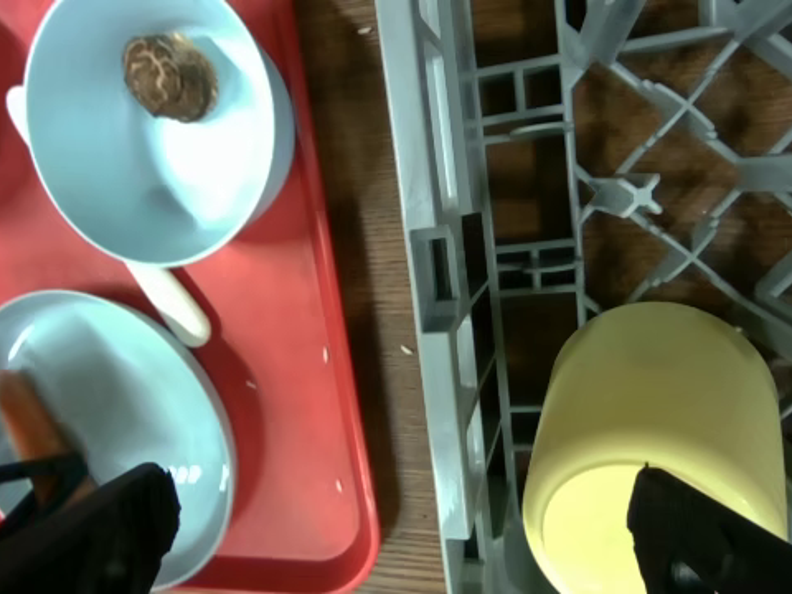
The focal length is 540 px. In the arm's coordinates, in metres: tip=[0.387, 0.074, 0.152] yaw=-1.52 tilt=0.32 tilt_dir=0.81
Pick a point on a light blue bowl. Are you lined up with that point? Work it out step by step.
Light blue bowl: pixel (124, 386)
Going straight down, the gripper lands at: (446, 378)
Error right in the image ≈ -0.199 m
Error up in the image ≈ -0.059 m
Image right, in the arm's axes = (cos(yaw), sin(yaw)) = (cos(-1.52), sin(-1.52)) = (0.051, -0.999)
Image up, in the arm's axes = (-sin(yaw), cos(yaw)) = (0.999, 0.051)
Move = error right × image right + error up × image up = -0.199 × (0.051, -0.999) + (-0.059) × (0.999, 0.051) = (-0.069, 0.196) m
Goal = tip + move = (0.387, 0.074) + (-0.069, 0.196) = (0.318, 0.270) m
Distance to move = √((-0.069)² + 0.196²) = 0.208 m
Lined up (within 0.02 m)? 0.208 ≥ 0.02, so no
